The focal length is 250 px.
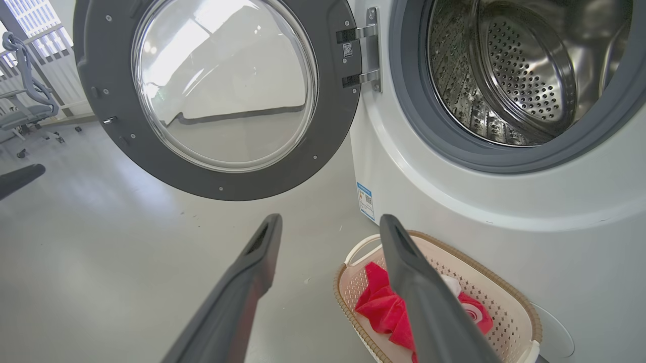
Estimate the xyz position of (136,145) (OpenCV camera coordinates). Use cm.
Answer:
(-33.5, -10.3, 44.0)

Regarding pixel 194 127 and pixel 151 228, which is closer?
pixel 194 127

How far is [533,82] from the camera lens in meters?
0.563

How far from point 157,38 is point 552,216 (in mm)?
615

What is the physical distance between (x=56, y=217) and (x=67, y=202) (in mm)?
169

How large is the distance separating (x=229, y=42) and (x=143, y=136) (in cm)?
22.5

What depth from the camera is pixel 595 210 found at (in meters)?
0.265

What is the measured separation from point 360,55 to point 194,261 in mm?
788

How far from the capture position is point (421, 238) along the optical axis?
0.526 metres

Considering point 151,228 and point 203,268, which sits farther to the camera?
point 151,228

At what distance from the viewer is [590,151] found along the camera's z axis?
0.854ft

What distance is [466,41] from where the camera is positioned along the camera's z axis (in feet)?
2.011

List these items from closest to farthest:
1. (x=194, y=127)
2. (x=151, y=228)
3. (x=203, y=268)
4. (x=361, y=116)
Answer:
(x=194, y=127)
(x=361, y=116)
(x=203, y=268)
(x=151, y=228)

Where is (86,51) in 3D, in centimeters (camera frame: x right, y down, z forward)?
(-35.5, -22.7, 35.3)

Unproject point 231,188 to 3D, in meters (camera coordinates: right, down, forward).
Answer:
(-0.196, -0.029, 0.532)

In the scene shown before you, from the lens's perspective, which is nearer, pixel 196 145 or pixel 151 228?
pixel 196 145

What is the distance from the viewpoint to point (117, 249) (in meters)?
0.963

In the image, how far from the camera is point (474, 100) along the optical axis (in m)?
0.634

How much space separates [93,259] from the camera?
0.931m

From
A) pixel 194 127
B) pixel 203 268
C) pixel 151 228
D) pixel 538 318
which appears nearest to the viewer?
pixel 538 318

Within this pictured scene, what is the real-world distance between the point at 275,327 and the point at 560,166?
1.966 feet

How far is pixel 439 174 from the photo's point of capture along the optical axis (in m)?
0.463

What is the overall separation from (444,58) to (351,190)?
52.9 centimetres
